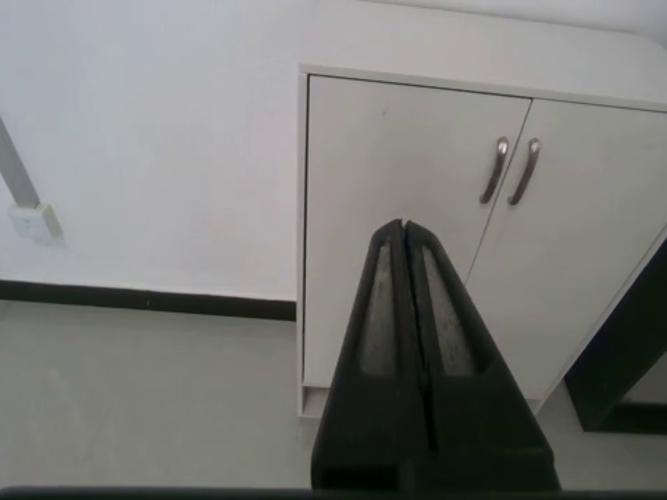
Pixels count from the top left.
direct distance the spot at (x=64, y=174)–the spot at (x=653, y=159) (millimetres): 1006
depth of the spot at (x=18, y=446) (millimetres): 959
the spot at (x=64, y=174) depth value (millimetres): 940
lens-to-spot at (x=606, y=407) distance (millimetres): 925
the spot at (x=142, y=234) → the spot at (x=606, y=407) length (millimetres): 1068
